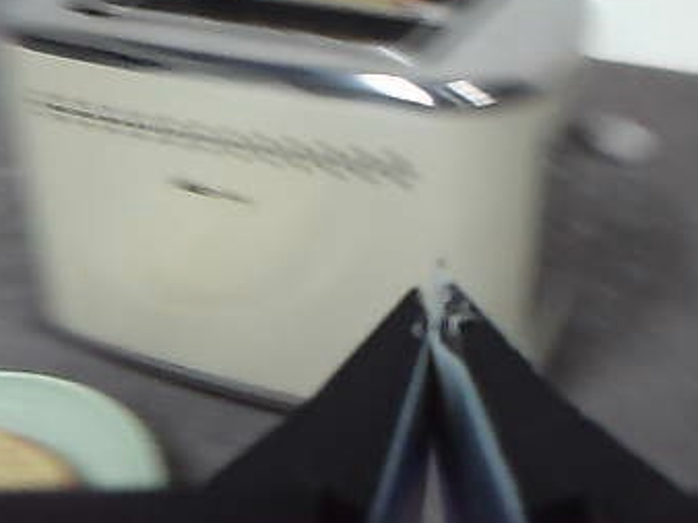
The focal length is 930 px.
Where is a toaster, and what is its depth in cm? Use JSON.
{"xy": [250, 166], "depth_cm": 36.1}
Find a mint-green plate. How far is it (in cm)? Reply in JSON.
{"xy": [81, 424], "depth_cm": 39.9}
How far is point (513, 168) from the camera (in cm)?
35.1
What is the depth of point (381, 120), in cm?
33.4
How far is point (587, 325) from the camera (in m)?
0.494
